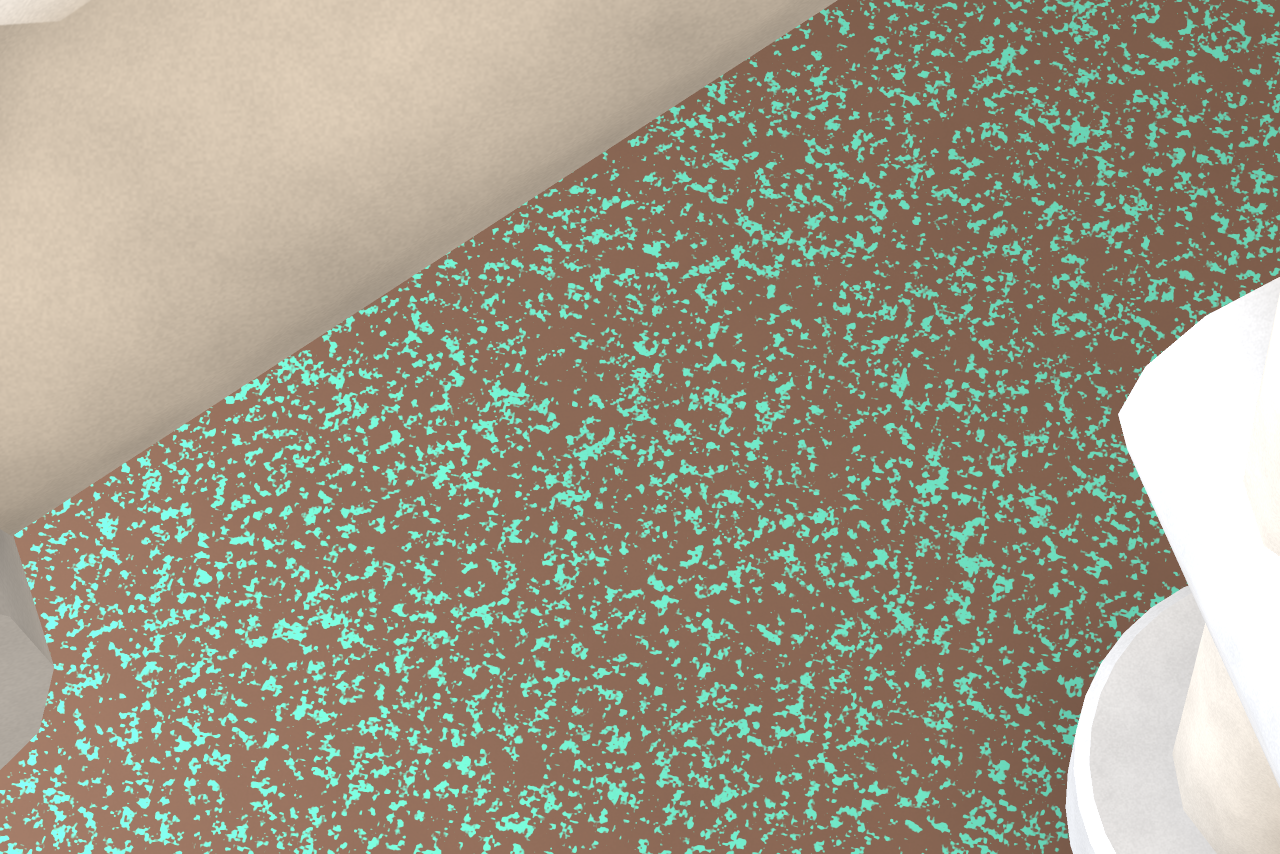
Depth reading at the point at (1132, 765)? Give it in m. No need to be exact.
1.3 meters
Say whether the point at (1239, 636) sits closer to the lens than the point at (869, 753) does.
yes
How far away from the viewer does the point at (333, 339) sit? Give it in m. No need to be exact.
1.4 meters
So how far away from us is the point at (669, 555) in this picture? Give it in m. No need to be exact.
1.3 meters
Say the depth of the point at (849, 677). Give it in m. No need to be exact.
1.3 meters
